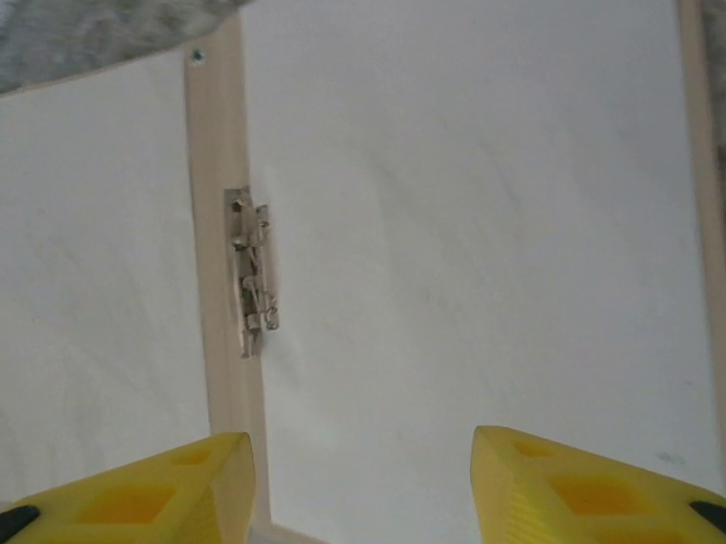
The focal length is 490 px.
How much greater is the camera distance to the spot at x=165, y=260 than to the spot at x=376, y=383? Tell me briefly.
About 12.0 centimetres.
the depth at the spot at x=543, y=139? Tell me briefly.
18.0 centimetres.
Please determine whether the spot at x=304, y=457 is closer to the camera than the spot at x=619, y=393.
No
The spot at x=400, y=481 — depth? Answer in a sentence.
The camera is 22.5 centimetres from the spot at x=400, y=481.
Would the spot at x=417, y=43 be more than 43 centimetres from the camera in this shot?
No
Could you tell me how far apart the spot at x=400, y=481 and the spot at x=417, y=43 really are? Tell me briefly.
19.6 centimetres or so.
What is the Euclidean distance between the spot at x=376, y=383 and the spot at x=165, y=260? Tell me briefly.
20.1 centimetres
